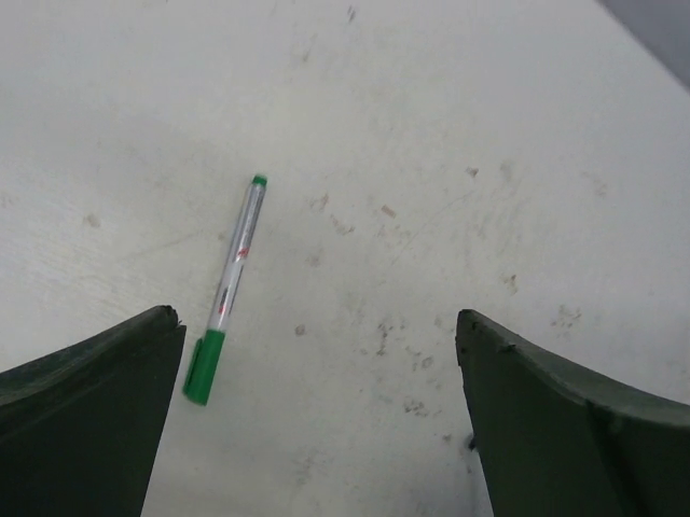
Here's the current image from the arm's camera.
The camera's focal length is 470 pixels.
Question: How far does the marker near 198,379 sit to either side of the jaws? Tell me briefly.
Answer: 0.071 metres left, more or less.

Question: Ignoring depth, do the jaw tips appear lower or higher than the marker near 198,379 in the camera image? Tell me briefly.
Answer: The jaw tips are higher in the camera image.

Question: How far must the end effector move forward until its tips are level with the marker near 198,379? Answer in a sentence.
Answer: It's 0.034 metres.

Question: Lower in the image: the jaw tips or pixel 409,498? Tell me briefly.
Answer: Pixel 409,498 is lower in the image.

